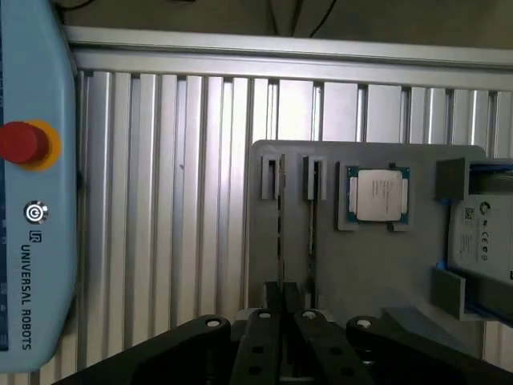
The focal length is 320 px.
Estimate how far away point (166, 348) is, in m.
0.085
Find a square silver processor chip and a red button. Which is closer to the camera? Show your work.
Square silver processor chip: at (380, 188), depth ≈ 26.0 cm
Red button: at (24, 142), depth ≈ 21.2 cm
Comparison: 21.2 < 26.0
Answer: red button
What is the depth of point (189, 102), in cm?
27.5
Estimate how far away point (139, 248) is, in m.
0.275
